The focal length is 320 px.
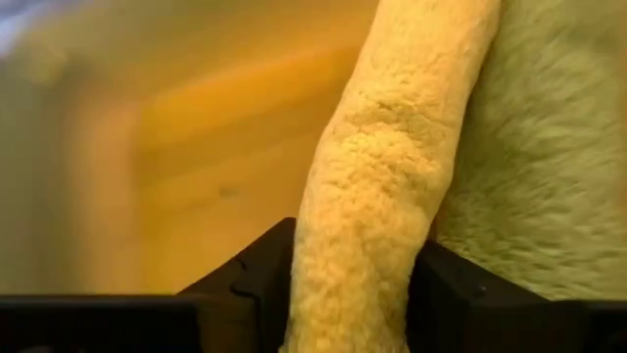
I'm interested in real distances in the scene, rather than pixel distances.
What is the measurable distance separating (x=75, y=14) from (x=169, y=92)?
99mm

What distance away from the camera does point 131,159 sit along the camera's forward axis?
0.184 m

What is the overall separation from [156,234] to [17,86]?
15.6 centimetres

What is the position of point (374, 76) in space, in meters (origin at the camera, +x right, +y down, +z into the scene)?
(0.016, -0.027, 0.084)

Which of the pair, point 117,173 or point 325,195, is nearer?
point 325,195

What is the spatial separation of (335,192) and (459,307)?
3.5 centimetres

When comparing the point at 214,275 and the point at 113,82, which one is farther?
the point at 113,82

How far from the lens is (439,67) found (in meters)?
0.083

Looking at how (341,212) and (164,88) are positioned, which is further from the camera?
(164,88)

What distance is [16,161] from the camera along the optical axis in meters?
0.208

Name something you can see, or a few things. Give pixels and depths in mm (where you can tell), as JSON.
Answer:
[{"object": "green towel", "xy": [549, 147]}, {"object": "rolled yellow towel", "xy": [387, 186], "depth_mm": 76}]

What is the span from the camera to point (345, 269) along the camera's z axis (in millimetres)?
72

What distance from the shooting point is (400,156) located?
3.06 inches

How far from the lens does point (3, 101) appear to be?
21.7cm

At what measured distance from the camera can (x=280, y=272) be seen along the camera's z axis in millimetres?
72

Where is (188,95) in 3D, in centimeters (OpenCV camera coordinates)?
(-7.2, -4.8, 17.9)

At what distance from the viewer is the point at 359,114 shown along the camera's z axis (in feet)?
0.268
